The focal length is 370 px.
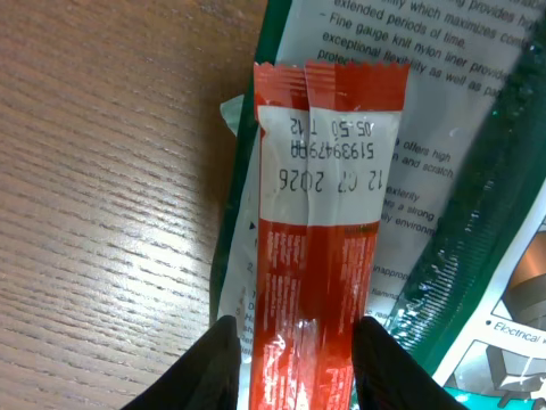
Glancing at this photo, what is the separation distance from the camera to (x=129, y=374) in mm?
135

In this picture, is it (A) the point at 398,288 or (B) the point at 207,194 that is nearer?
(A) the point at 398,288

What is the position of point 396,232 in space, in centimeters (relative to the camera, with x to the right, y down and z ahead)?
(3.1, 0.7, 9.0)

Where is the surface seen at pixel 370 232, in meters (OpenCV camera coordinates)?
(0.023, 0.006, 0.085)

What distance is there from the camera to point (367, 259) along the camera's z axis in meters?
0.087

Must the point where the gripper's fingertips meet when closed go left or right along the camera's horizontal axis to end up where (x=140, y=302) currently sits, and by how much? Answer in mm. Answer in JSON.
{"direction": "left", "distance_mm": 49}

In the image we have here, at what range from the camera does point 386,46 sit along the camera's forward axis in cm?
7.5

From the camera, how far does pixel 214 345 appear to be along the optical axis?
7.8cm

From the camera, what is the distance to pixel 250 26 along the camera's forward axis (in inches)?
4.33

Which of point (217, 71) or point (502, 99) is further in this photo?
point (217, 71)

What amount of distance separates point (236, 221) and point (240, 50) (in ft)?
0.174

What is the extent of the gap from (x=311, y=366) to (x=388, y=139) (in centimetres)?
5.9

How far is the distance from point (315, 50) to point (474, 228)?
56mm

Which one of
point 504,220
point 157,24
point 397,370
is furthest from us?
point 157,24

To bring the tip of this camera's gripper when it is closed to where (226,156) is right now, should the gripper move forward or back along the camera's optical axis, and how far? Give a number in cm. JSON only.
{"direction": "forward", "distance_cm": 2.3}

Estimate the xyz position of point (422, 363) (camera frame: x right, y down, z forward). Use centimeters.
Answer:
(4.2, 4.5, 10.2)

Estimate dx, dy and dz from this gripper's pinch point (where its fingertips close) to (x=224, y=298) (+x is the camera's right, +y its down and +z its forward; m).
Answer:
(-0.017, -0.008, 0.007)

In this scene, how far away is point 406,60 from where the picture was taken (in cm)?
7.6

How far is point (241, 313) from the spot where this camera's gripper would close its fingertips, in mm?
14

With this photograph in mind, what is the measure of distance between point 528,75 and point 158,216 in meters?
0.107

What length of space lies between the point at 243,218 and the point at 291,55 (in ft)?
0.128

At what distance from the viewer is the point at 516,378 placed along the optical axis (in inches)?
4.02

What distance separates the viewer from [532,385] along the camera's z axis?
0.103 m

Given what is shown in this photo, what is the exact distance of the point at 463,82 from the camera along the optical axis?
2.98 inches

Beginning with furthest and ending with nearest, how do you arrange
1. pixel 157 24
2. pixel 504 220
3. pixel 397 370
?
pixel 157 24, pixel 504 220, pixel 397 370

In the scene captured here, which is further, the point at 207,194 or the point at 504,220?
the point at 207,194
